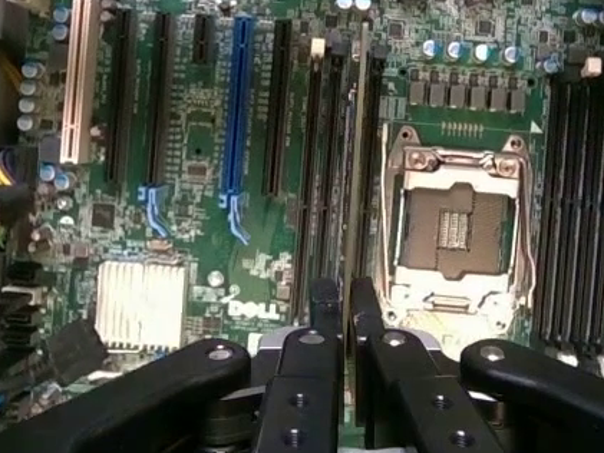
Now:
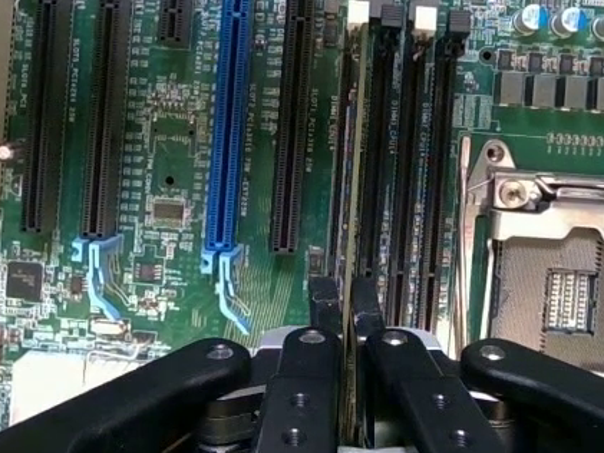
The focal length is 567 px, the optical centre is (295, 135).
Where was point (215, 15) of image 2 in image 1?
[228, 44]
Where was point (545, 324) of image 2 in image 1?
[439, 245]
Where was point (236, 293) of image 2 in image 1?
[241, 221]
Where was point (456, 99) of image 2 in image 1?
[382, 100]
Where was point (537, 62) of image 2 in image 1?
[435, 76]
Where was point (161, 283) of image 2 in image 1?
[192, 217]
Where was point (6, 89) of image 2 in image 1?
[93, 92]
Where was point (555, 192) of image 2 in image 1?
[445, 160]
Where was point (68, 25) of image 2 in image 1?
[133, 50]
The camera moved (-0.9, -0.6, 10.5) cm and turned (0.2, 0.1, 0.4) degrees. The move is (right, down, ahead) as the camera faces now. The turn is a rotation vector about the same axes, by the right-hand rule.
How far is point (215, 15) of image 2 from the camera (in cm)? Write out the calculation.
In image 1: (228, 44)
Lens distortion: small
With the camera's turn undone = (228, 44) rotated by (-0.2, -0.1, -0.4) degrees = (226, 46)
Parallax in y = 46 - 15 = 31 px
Pixels from centre = 46 - 135 = -89 px
Depth = (focal length * move down - pixels from centre * move ahead) / parallax = (567 * (-0.6) - (-89) * 10.5) / 31 = (-340.2 - (-934.5)) / 31 = 594.3 / 31 = 19.2 cm
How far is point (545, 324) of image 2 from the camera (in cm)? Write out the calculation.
In image 1: (439, 245)
Lens distortion: small
With the camera's turn undone = (439, 245) rotated by (-0.2, -0.1, -0.4) degrees = (439, 246)
Parallax in x = 439 - 545 = -106 px
Pixels from centre = 439 - 295 = 144 px
Depth = (focal length * move right - pixels from centre * move ahead) / parallax = (567 * (-0.9) - 144 * 10.5) / (-106) = (-510.3 - 1512) / (-106) = -2022.3 / (-106) = 19.1 cm
